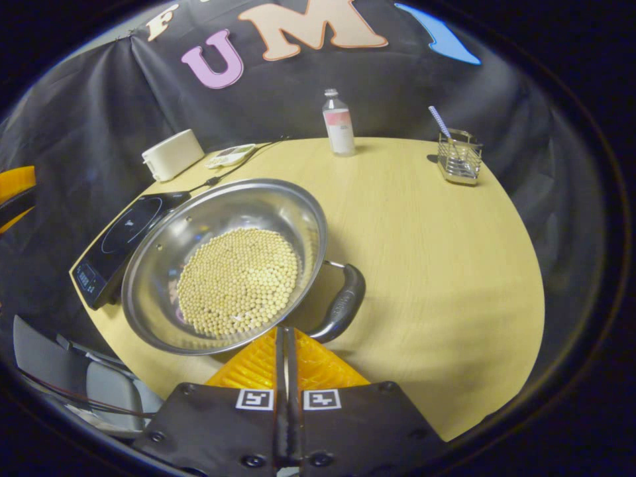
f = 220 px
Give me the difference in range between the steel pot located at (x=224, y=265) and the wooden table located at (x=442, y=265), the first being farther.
About 41 millimetres

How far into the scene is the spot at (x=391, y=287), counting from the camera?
About 227 millimetres

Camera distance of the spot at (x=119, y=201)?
About 633 millimetres

